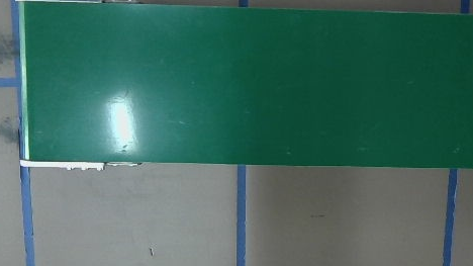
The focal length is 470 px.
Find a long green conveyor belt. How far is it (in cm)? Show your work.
Pixel: (129, 83)
Endpoints: (293, 163), (295, 10)
Apparent size = sqrt((295 - 293)^2 + (163 - 10)^2) = 153 px
Real size ≈ 14.6 cm
Distance from the camera = focal length * real size / apparent size = 470 * 14.6 / 153 = 44.8 cm
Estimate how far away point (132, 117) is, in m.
0.445
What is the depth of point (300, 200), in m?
0.532
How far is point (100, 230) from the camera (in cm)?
53.0
